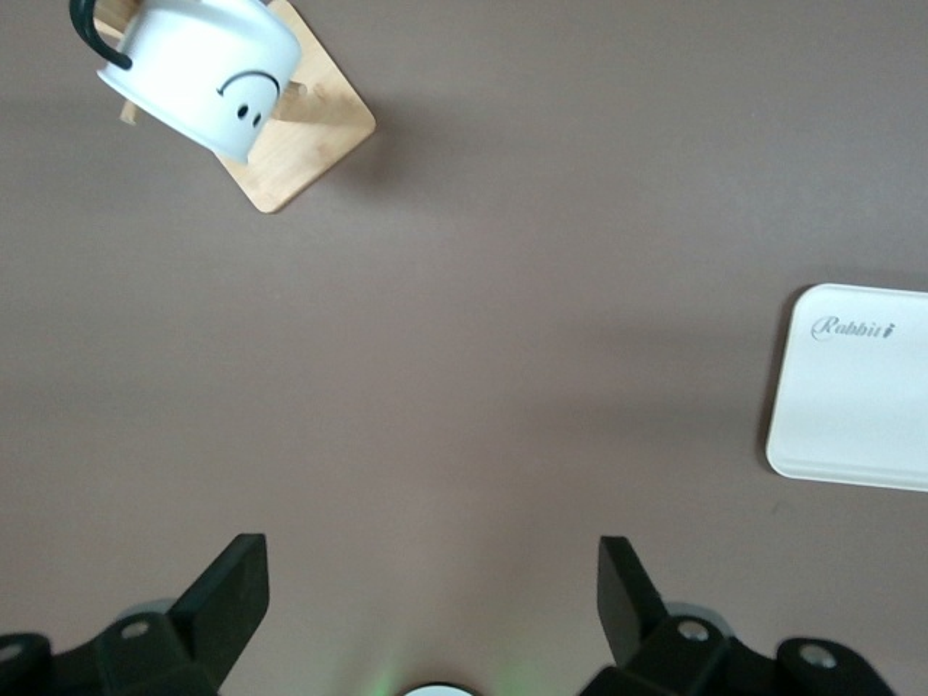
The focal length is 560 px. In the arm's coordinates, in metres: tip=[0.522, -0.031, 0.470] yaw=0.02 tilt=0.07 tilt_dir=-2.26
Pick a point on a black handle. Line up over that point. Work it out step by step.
Black handle: pixel (110, 57)
Spot straight below the gripper: (479, 349)
Offset right in the image ≈ -0.189 m
Offset up in the image ≈ 0.208 m
Image right, in the arm's axes = (cos(yaw), sin(yaw)) = (cos(0.02), sin(0.02)) = (1.000, 0.020)
Image up, in the arm's axes = (-sin(yaw), cos(yaw)) = (-0.020, 1.000)
Move = offset right · image right + offset up · image up = -0.189 · (1.000, 0.020) + 0.208 · (-0.020, 1.000) = (-0.193, 0.204) m
Goal = tip + move = (0.522, -0.031) + (-0.193, 0.204) = (0.329, 0.173) m
Length of the move = √((-0.193)² + 0.204²) = 0.281 m
Already lined up (within 0.02 m)? 0.281 ≥ 0.02, so no
